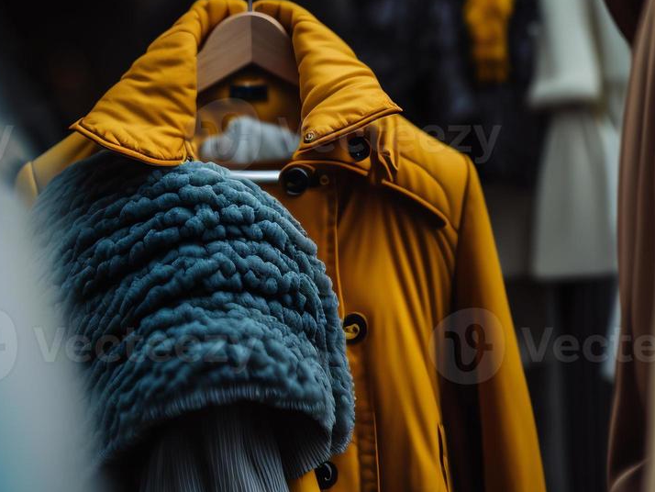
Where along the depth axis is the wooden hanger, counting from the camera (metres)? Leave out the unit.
1.29
